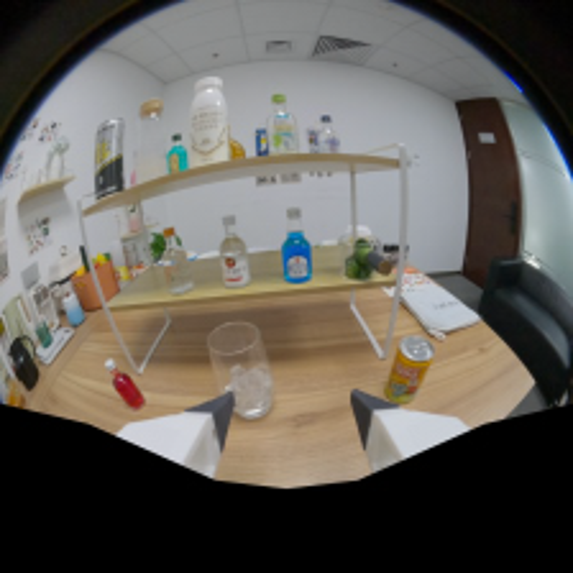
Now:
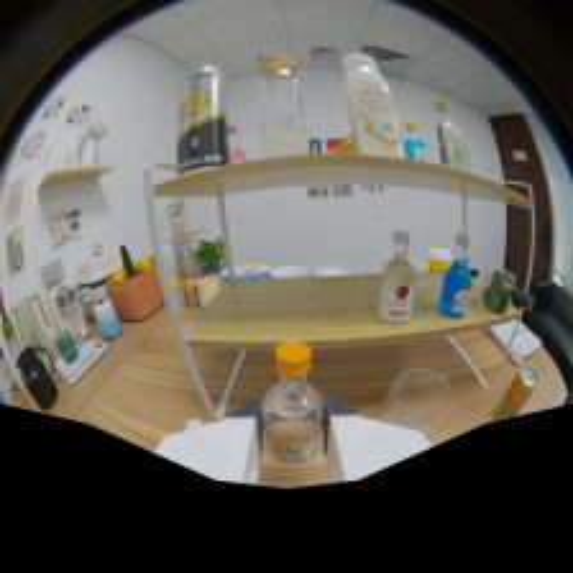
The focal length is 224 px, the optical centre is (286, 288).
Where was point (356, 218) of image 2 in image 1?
[305, 202]
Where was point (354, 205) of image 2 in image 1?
[302, 190]
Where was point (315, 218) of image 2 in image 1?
[264, 205]
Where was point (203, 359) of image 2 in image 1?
[138, 332]
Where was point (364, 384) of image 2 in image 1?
hidden
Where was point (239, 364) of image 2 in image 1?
[161, 333]
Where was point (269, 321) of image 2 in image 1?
[157, 290]
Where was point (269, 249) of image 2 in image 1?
[222, 237]
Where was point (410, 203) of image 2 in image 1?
[360, 185]
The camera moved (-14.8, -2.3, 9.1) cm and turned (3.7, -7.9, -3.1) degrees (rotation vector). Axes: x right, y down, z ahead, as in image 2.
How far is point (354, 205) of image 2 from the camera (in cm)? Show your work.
Match in image 1: (302, 190)
Lens distortion: too large to triangulate
Depth by eye ≈ 183.9 cm
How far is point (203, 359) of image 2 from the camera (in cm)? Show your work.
Match in image 1: (138, 332)
Lens distortion: too large to triangulate
Depth by eye ≈ 44.0 cm
